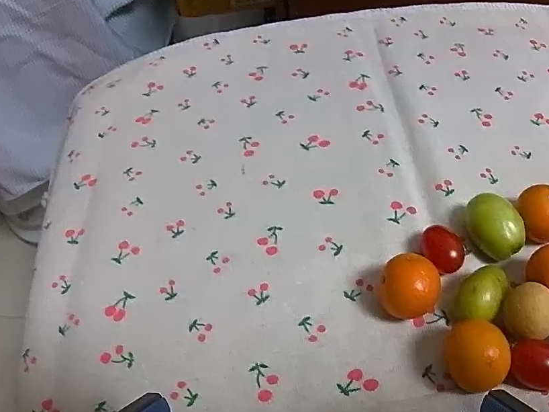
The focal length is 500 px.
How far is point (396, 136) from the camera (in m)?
0.296
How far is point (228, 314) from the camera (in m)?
0.239
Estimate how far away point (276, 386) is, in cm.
21.7
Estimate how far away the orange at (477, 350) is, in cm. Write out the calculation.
Physical size ≈ 3.0 cm
Opposite edges: (477, 319), (477, 392)
Size in pixels = 392 − 319 = 73 px
Distance = focal length × physical size / size in pixels = 500 × 3.0 / 73 = 20.5 cm
